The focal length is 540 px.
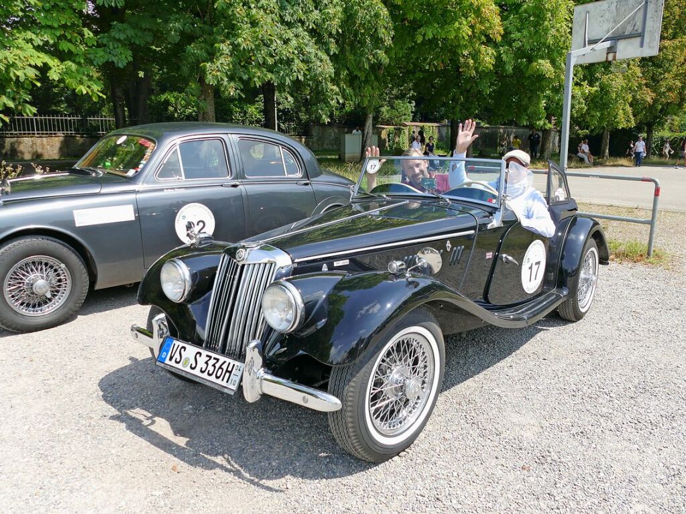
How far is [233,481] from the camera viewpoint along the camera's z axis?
9.61 ft

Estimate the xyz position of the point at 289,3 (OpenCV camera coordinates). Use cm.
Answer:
(-126, -597, 1261)

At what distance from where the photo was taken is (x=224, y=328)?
10.9 ft

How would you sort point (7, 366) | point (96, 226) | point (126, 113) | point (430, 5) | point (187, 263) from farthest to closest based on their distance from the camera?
point (126, 113) > point (430, 5) > point (96, 226) > point (7, 366) > point (187, 263)

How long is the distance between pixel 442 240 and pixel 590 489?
1.81 meters

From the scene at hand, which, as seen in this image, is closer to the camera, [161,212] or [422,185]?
[422,185]

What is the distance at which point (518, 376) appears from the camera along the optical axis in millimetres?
4215

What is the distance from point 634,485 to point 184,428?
8.71 ft

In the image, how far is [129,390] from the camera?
3951mm

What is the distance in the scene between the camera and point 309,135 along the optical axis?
31328 mm

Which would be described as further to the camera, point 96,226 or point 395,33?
point 395,33

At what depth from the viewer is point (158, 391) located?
3924 millimetres

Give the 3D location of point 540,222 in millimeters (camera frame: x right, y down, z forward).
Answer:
(1719, -298, 4668)

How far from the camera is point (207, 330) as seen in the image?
3.40 m

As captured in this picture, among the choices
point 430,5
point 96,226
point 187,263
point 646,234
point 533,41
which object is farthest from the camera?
point 533,41

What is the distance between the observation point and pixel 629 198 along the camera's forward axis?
49.3 feet

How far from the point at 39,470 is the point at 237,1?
10497 mm

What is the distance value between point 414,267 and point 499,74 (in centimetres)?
2277

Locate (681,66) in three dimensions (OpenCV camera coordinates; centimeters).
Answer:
(1822, -1025, 2881)

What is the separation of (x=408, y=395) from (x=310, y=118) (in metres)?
28.8

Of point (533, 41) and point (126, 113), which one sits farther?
point (126, 113)

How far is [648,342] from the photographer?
489 centimetres

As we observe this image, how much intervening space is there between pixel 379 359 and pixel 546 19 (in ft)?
74.4
